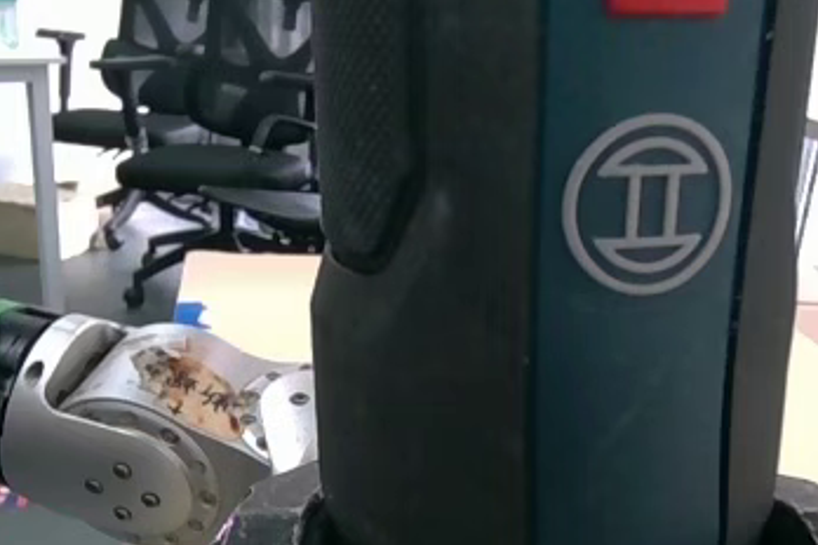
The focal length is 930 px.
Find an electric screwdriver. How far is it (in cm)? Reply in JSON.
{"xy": [567, 15], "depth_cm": 5.6}
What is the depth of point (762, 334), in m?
0.066
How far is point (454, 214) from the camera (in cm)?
6.0
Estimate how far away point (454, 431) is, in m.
0.064
